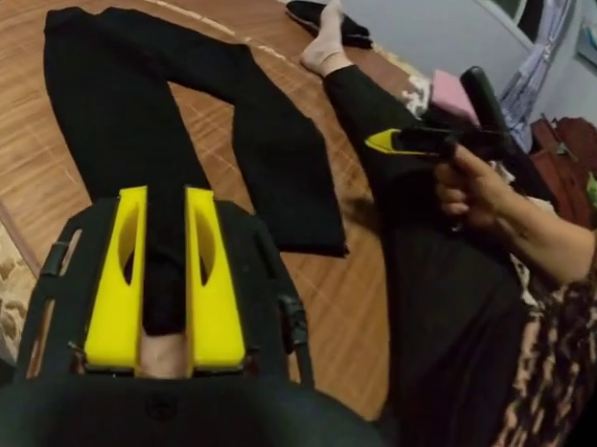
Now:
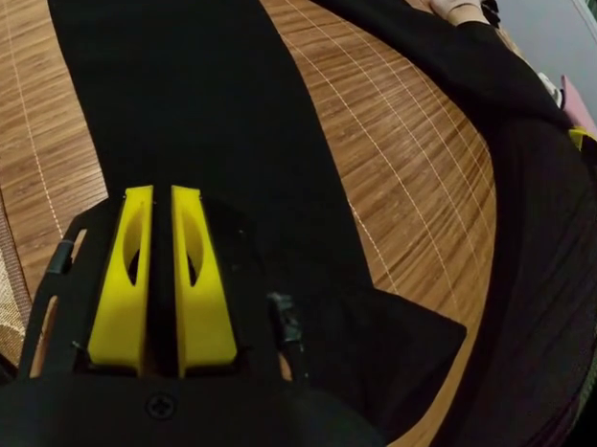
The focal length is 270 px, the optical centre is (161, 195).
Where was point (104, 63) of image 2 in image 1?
[93, 188]
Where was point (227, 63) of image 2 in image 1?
[169, 174]
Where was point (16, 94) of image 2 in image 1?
[39, 212]
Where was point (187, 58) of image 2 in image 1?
[144, 176]
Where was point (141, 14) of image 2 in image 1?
[105, 146]
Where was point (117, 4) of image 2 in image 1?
[85, 139]
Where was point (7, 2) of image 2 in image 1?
out of view
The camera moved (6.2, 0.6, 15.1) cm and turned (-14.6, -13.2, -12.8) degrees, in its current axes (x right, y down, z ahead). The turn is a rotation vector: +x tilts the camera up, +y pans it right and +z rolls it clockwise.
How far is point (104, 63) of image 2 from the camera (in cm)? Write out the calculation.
In image 1: (93, 188)
Lens distortion: too large to triangulate
Depth ≈ 24.9 cm
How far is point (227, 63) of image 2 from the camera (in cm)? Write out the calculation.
In image 1: (169, 174)
Lens distortion: too large to triangulate
Depth ≈ 24.7 cm
